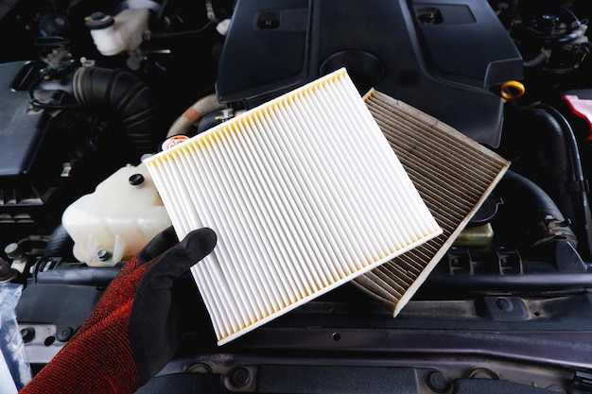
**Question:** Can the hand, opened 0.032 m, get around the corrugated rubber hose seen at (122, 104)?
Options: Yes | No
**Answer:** No

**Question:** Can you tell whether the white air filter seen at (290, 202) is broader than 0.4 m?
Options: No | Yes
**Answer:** No

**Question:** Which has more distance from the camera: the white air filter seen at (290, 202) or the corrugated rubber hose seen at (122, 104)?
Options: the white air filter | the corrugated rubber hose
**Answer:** the corrugated rubber hose

